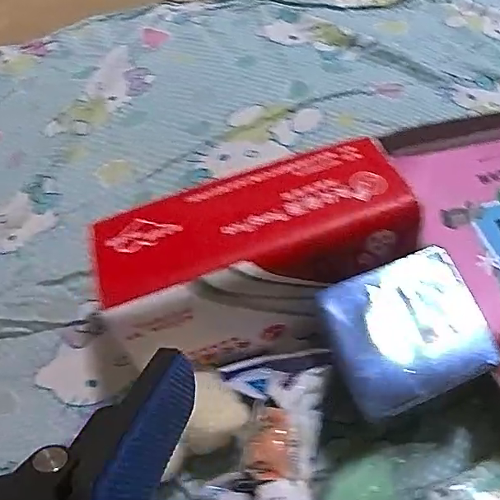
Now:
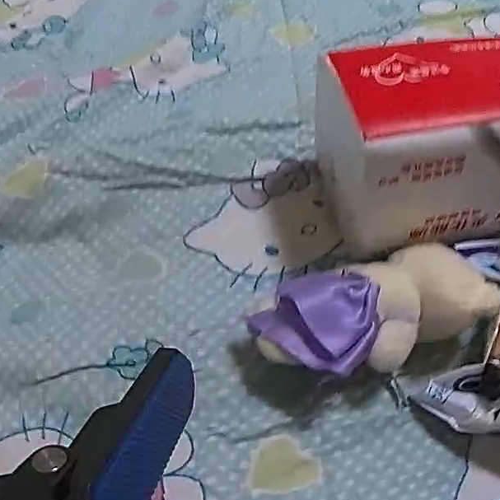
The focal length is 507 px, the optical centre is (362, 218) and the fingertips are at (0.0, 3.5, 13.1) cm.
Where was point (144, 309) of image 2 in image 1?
[6, 437]
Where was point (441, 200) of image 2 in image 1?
[194, 338]
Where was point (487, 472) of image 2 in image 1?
out of view
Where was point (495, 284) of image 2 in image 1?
[247, 403]
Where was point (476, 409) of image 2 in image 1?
out of view
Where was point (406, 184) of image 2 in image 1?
[150, 334]
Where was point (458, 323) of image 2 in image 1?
[211, 441]
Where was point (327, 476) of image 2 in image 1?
out of view
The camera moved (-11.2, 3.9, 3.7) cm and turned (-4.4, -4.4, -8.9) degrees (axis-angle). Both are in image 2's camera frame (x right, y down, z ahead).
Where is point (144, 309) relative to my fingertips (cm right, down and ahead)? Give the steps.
Match in image 1: (6, 437)
Lens distortion: too large to triangulate
Depth ≈ 21.6 cm
Right of the camera ≈ -10.1 cm
Down from the camera ≈ 4.2 cm
Offset = (right, down, depth) - fingertips = (-10.1, 4.2, 21.6) - (0.0, 3.5, 13.1) = (-10.1, 0.7, 8.5) cm
Would the fingertips close on that exact spot? no
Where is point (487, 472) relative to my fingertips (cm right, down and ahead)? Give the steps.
Match in image 1: out of view, so can't triangulate
Depth ≈ 20.0 cm
Right of the camera ≈ 5.5 cm
Down from the camera ≈ 11.2 cm
Offset = (right, down, depth) - fingertips = (5.5, 11.2, 20.0) - (0.0, 3.5, 13.1) = (5.5, 7.7, 6.9) cm
Would the fingertips close on that exact spot? no
